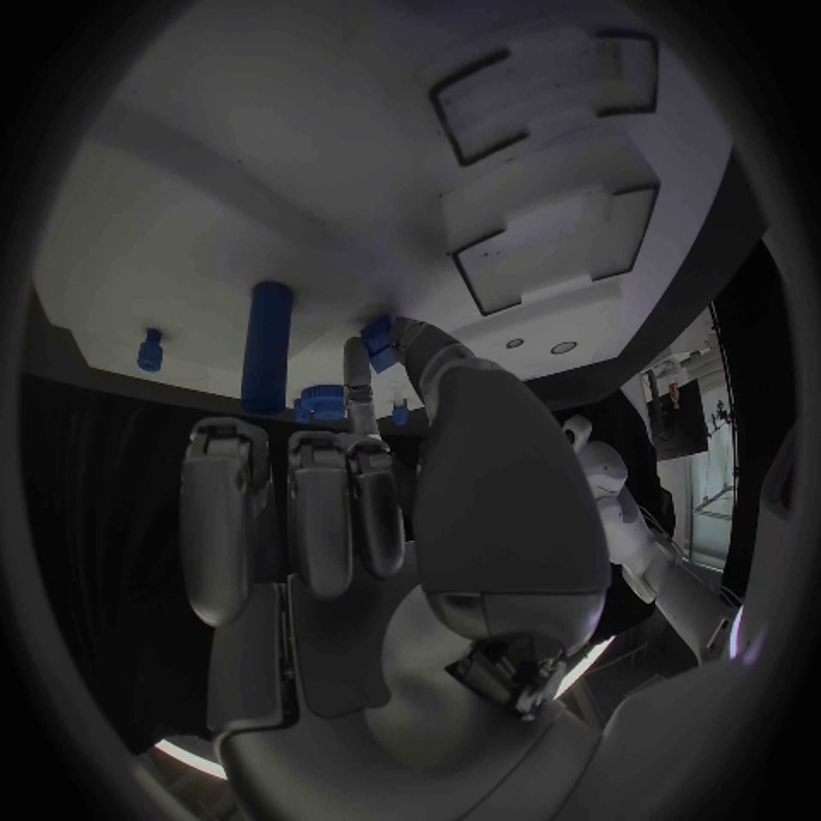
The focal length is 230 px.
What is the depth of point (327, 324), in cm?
10.2
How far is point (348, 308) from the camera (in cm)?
9.4
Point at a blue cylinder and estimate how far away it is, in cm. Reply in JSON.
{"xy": [269, 325], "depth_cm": 6.9}
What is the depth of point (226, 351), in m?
0.105
